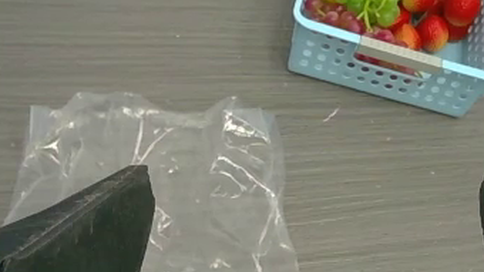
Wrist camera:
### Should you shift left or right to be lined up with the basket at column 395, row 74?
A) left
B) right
B)

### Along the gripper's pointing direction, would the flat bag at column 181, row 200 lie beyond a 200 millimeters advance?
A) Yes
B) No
B)

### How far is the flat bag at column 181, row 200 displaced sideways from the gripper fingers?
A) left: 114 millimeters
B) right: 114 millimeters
A)

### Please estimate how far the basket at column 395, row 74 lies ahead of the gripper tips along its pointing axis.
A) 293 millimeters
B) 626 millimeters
A)

